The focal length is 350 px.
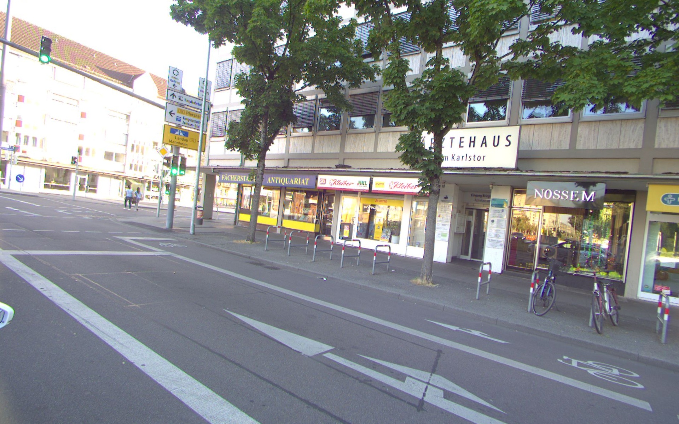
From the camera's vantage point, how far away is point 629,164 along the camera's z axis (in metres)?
10.2

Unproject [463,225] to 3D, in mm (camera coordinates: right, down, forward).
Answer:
(5109, 162, 14538)

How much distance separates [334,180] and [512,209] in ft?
22.3

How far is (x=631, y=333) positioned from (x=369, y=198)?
1019cm

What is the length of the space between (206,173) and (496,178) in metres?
17.5

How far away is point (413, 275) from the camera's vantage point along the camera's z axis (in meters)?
10.1

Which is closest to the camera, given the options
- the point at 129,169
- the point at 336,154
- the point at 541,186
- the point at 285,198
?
the point at 541,186

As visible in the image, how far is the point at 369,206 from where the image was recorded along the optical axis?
59.3 ft

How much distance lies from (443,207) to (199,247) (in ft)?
29.1

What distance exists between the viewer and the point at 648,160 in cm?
991

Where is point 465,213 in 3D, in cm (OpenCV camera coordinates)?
(538, -31, 1512)

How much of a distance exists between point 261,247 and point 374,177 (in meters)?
4.90

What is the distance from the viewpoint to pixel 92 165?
50465 millimetres

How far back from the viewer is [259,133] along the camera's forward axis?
1586 cm

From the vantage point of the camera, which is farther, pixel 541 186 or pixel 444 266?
pixel 444 266

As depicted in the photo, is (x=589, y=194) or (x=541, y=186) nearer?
(x=589, y=194)

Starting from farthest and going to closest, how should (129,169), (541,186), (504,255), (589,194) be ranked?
(129,169) > (504,255) > (541,186) > (589,194)

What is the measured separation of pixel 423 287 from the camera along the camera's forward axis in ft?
28.2

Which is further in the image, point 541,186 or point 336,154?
point 336,154

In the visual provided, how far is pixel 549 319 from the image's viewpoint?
22.4 feet

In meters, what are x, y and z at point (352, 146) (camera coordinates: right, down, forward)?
(0.50, -3.28, 15.93)

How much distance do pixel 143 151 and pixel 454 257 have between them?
56.6 meters

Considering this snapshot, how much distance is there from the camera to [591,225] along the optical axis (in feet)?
37.3
